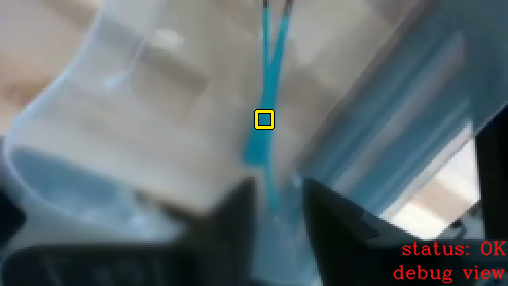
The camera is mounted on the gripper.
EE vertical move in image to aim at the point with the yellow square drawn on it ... Up.
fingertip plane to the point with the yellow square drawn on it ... 6.9 cm.
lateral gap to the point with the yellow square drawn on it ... Left by 0.6 cm.
